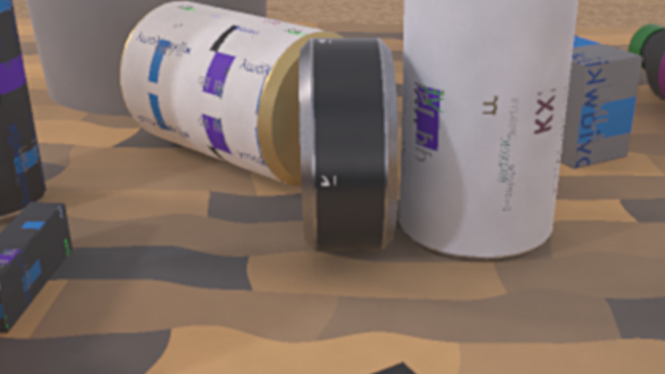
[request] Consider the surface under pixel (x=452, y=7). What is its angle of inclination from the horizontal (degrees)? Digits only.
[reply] 90
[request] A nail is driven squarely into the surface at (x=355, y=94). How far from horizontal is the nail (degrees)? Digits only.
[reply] 46
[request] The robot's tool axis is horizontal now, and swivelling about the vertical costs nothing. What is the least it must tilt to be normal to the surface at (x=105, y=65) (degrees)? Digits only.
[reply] 4
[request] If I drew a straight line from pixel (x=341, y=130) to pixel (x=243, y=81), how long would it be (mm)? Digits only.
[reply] 94
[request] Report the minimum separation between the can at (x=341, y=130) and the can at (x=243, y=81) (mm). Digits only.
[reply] 7
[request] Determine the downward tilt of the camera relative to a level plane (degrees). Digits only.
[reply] 24
